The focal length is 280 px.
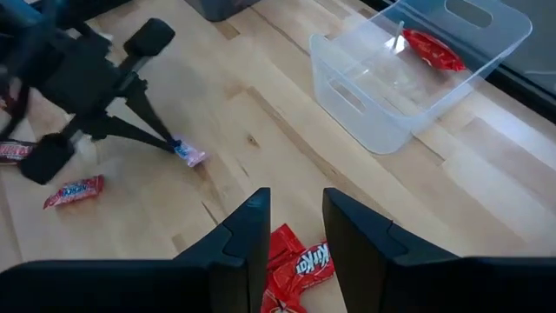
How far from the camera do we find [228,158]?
1.036ft

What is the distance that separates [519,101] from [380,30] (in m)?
0.191

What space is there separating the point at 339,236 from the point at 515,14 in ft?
1.113

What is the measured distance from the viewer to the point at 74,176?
0.319 metres

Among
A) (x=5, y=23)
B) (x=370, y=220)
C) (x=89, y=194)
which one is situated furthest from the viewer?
(x=89, y=194)

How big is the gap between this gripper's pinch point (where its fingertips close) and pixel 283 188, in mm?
186

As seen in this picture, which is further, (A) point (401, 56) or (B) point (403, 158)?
(A) point (401, 56)

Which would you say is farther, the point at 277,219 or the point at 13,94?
the point at 13,94

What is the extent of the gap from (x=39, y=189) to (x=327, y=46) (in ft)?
1.303

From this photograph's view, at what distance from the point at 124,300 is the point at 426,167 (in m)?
0.315

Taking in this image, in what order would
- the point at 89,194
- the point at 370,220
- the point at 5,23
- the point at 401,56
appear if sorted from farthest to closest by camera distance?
the point at 401,56 → the point at 89,194 → the point at 5,23 → the point at 370,220

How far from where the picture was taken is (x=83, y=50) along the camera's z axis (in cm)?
24.1

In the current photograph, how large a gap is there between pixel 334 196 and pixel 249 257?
44 mm

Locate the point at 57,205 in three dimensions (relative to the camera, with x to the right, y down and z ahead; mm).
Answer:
(-241, 53, 302)

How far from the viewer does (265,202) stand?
8.9cm

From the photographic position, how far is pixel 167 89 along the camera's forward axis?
37.2 centimetres

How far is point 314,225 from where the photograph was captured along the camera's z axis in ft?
0.896

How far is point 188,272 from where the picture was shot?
0.033 meters

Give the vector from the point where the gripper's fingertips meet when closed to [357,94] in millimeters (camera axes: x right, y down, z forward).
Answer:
(64, -77, 151)

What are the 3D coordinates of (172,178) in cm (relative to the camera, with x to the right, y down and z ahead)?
(-11.7, 2.4, 30.9)

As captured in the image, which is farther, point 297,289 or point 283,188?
point 283,188

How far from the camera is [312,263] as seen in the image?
0.782ft

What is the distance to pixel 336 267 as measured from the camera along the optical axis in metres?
0.090

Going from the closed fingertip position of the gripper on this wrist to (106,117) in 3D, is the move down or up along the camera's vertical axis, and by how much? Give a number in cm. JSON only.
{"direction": "up", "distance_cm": 5.5}

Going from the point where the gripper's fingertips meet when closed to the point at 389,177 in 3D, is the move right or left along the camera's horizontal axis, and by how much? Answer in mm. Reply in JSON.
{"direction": "right", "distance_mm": 106}

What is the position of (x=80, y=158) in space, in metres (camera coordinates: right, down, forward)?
(-0.236, 0.002, 0.330)

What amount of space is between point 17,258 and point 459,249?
428 millimetres
